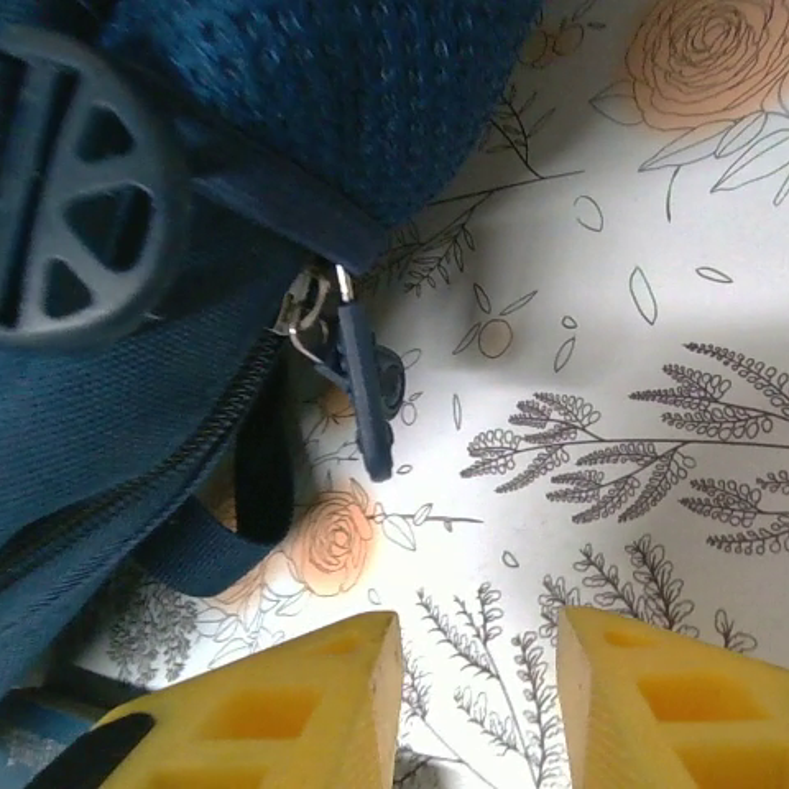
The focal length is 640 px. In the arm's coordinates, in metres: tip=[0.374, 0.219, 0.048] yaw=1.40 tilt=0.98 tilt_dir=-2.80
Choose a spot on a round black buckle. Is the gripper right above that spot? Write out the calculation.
Round black buckle: pixel (56, 189)
Going straight down, the gripper lands at: (581, 637)
Gap right in the picture ≈ -0.009 m
Gap up in the picture ≈ 0.044 m
Picture right, in the arm's axes = (cos(yaw), sin(yaw)) = (cos(1.40), sin(1.40)) = (0.170, 0.985)
Picture up, in the arm's axes = (-sin(yaw), cos(yaw)) = (-0.985, 0.170)
Move = gap right × picture right + gap up × picture up = -0.009 × (0.170, 0.985) + 0.044 × (-0.985, 0.170) = (-0.045, -0.001) m
Target = tip + move = (0.374, 0.219) + (-0.045, -0.001) = (0.329, 0.218) m
Length of the move = √((-0.045)² + (-0.001)²) = 0.045 m
Lined up (within 0.02 m)? 0.045 ≥ 0.02, so no
